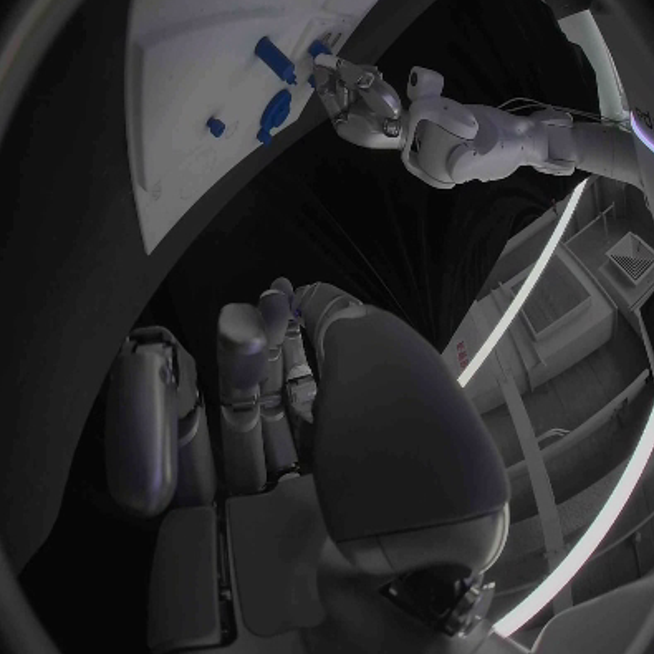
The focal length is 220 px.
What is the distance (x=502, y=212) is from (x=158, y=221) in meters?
1.444

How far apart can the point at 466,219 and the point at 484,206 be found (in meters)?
0.144

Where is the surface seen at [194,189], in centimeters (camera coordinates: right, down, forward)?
(-17.4, -14.5, 24.4)

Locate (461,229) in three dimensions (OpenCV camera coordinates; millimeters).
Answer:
(656, -395, 943)

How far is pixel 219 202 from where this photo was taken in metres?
0.367

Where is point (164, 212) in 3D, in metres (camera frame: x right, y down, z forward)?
(-0.188, -0.107, 0.208)

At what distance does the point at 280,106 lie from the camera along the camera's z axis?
10.62 inches

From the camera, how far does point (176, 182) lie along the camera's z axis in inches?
7.62

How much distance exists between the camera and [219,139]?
218 mm

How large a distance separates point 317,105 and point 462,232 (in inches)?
33.90

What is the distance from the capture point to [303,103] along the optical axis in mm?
373

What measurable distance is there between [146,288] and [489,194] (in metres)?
1.357

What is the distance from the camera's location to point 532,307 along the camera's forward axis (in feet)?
5.444

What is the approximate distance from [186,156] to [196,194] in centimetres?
10.5

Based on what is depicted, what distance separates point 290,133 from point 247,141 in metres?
0.221

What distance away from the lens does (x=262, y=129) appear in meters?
0.298

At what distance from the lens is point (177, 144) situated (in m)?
0.142

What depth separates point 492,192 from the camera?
886 millimetres
